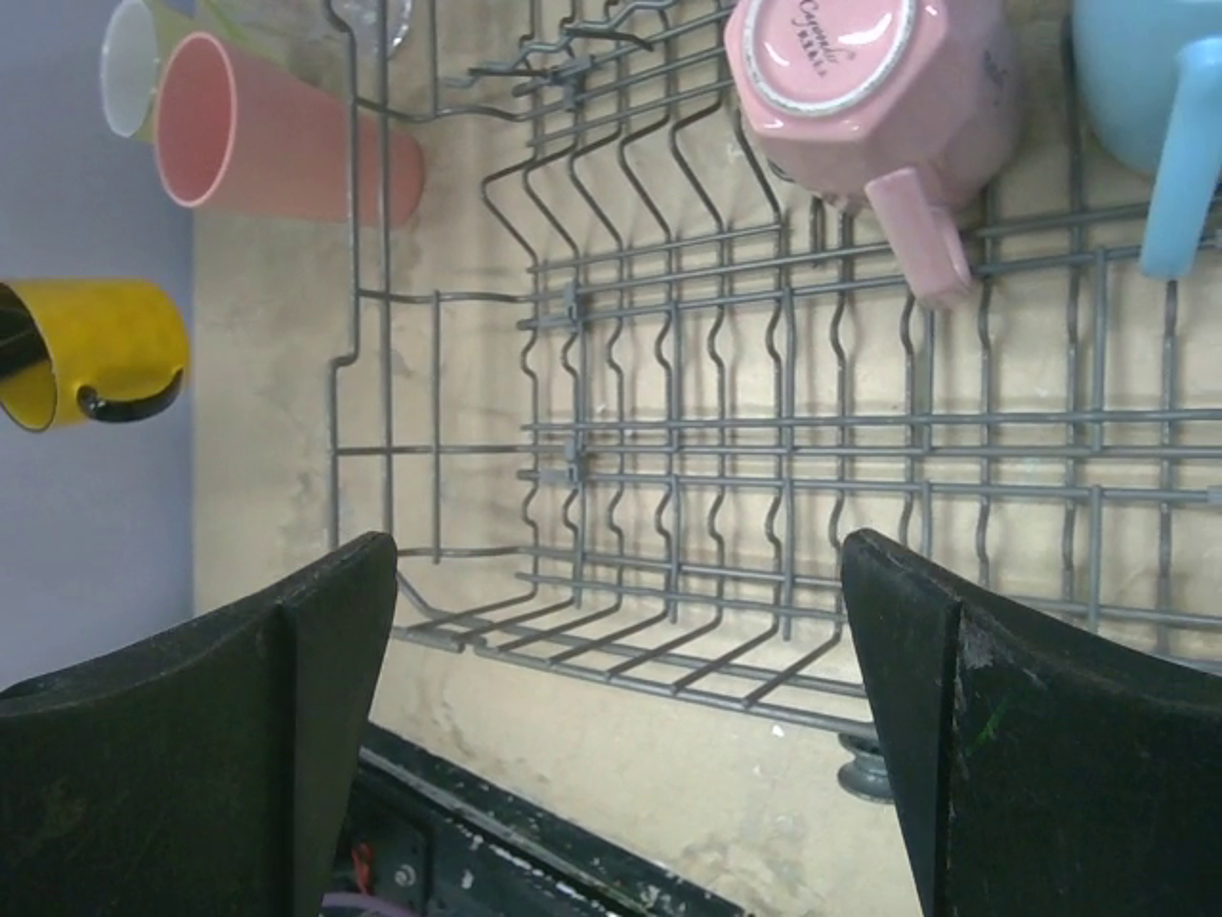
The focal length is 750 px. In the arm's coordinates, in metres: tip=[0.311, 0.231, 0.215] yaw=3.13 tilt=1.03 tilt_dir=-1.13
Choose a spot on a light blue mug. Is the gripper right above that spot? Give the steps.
Light blue mug: at (1148, 56)
Where the gripper would land: (908, 501)
Gap right in the image ≈ 0.086 m
Gap up in the image ≈ 0.118 m
Image right, in the arm's axes = (cos(yaw), sin(yaw)) = (cos(3.13), sin(3.13)) = (-1.000, 0.012)
Image up, in the arm's axes = (-sin(yaw), cos(yaw)) = (-0.012, -1.000)
Move = gap right * image right + gap up * image up = 0.086 * (-1.000, 0.012) + 0.118 * (-0.012, -1.000) = (-0.087, -0.117) m
New position = tip + move = (0.311, 0.231) + (-0.087, -0.117) = (0.224, 0.114) m
Length of the move = sqrt((-0.087)^2 + (-0.117)^2) = 0.146 m
Lined up (within 0.02 m)? 0.146 >= 0.02, so no
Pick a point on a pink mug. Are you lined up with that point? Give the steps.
Pink mug: at (884, 104)
Where the gripper would land: (908, 501)
Gap right in the image ≈ 0.028 m, ignoring height (the point only appears left of the landing spot because of the viewpoint)
Gap up in the image ≈ 0.112 m
Image right, in the arm's axes = (cos(yaw), sin(yaw)) = (cos(3.13), sin(3.13)) = (-1.000, 0.012)
Image up, in the arm's axes = (-sin(yaw), cos(yaw)) = (-0.012, -1.000)
Move = gap right * image right + gap up * image up = 0.028 * (-1.000, 0.012) + 0.112 * (-0.012, -1.000) = (-0.029, -0.112) m
New position = tip + move = (0.311, 0.231) + (-0.029, -0.112) = (0.282, 0.119) m
Length of the move = sqrt((-0.029)^2 + (-0.112)^2) = 0.116 m
Lined up (within 0.02 m)? 0.116 >= 0.02, so no
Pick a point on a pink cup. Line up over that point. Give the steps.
Pink cup: at (252, 142)
Where the gripper would land: (908, 501)
Gap right in the image ≈ -0.284 m
Gap up in the image ≈ 0.181 m
Image right, in the arm's axes = (cos(yaw), sin(yaw)) = (cos(3.13), sin(3.13)) = (-1.000, 0.012)
Image up, in the arm's axes = (-sin(yaw), cos(yaw)) = (-0.012, -1.000)
Move = gap right * image right + gap up * image up = -0.284 * (-1.000, 0.012) + 0.181 * (-0.012, -1.000) = (0.282, -0.184) m
New position = tip + move = (0.311, 0.231) + (0.282, -0.184) = (0.593, 0.047) m
Length of the move = sqrt(0.282^2 + (-0.184)^2) = 0.337 m
Lined up already (within 0.02 m)? 0.337 >= 0.02, so no
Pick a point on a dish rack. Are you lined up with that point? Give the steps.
Dish rack: at (739, 392)
Where the gripper would land: (908, 501)
Gap right in the image ≈ -0.077 m
Gap up in the image ≈ 0.050 m
Image right, in the arm's axes = (cos(yaw), sin(yaw)) = (cos(3.13), sin(3.13)) = (-1.000, 0.012)
Image up, in the arm's axes = (-sin(yaw), cos(yaw)) = (-0.012, -1.000)
Move = gap right * image right + gap up * image up = -0.077 * (-1.000, 0.012) + 0.050 * (-0.012, -1.000) = (0.076, -0.051) m
New position = tip + move = (0.311, 0.231) + (0.076, -0.051) = (0.387, 0.180) m
Length of the move = sqrt(0.076^2 + (-0.051)^2) = 0.092 m
Lined up (within 0.02 m)? 0.092 >= 0.02, so no
